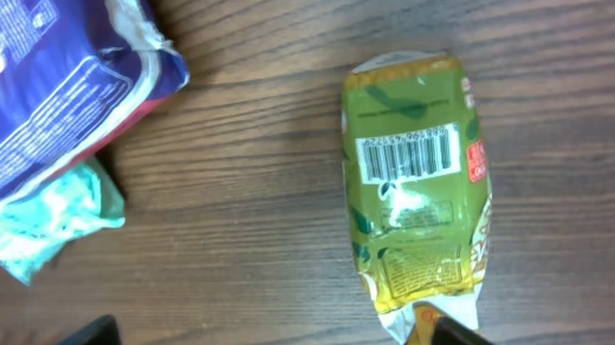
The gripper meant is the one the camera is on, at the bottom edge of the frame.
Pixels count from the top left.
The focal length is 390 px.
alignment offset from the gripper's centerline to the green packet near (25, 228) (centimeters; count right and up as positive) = [-15.6, -4.6]
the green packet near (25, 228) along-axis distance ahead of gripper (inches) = 5.3
